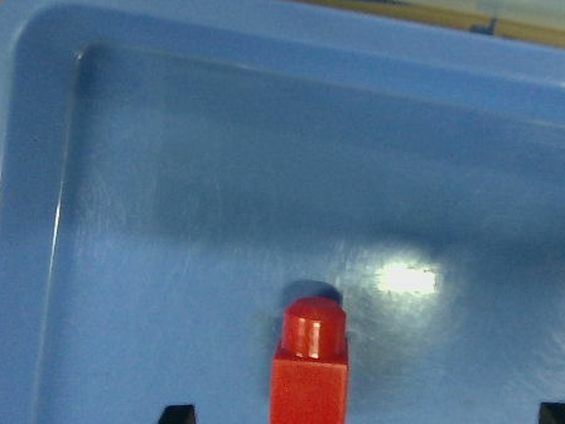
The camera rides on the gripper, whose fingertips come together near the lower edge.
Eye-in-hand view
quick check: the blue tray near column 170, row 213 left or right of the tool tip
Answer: left
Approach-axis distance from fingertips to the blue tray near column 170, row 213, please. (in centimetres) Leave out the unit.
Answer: 10.4
